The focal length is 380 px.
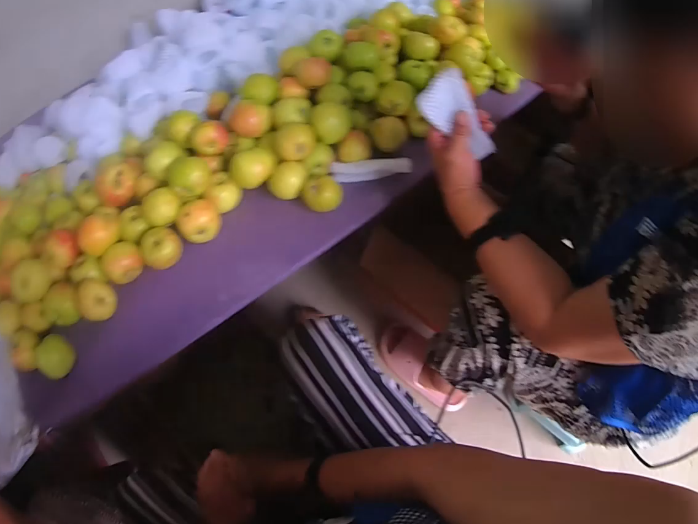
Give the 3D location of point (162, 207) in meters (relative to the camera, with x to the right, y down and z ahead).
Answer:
(-0.281, -0.080, 0.517)

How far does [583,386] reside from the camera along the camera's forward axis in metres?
0.442

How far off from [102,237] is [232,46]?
440 millimetres

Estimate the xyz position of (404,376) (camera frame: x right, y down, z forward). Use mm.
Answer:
(132, 267, 846)

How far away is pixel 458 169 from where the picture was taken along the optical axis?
448 millimetres

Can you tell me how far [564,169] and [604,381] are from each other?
43.3 cm

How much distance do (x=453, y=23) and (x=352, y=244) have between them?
1.809 ft

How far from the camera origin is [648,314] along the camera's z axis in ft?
0.942

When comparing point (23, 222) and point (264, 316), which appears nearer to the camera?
point (23, 222)

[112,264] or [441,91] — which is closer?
[441,91]

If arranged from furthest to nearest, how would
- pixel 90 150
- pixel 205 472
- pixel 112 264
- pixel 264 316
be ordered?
pixel 264 316, pixel 90 150, pixel 112 264, pixel 205 472

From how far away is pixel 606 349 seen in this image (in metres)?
0.347

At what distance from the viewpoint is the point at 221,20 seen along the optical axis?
655mm

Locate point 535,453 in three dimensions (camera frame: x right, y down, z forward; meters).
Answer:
(0.508, 0.519, 0.832)

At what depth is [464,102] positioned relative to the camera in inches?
16.28

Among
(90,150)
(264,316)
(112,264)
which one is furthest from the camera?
(264,316)

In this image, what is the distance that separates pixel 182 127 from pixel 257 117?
13.0cm

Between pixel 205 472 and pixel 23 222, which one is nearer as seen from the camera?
pixel 205 472

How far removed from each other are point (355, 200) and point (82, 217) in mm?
459

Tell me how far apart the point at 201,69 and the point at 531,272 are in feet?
2.210

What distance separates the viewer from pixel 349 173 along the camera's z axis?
61.4cm

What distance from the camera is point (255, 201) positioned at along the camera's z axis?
23.04 inches

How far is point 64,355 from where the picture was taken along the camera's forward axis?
423 millimetres
